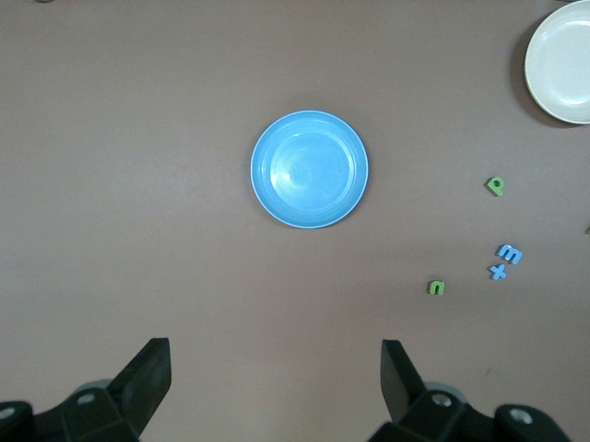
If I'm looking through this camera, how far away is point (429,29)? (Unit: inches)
24.1
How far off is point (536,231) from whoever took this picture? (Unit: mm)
623
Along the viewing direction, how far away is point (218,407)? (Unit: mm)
658
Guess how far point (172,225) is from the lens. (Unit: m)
0.644
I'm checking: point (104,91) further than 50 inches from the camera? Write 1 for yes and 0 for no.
0
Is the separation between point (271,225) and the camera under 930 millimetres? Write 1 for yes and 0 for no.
1
